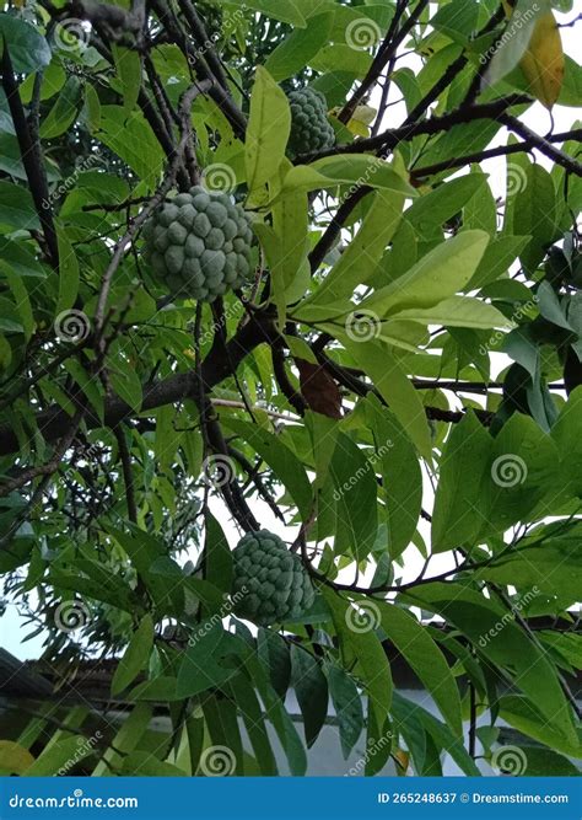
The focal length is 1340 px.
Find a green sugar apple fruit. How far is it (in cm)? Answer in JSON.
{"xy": [199, 245], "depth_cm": 79.0}
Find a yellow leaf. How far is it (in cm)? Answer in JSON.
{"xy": [544, 60], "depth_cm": 88.3}
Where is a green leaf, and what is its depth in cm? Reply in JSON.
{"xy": [500, 646], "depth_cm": 87.3}
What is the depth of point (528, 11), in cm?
83.4
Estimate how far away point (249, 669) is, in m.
0.899
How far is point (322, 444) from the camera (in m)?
0.862
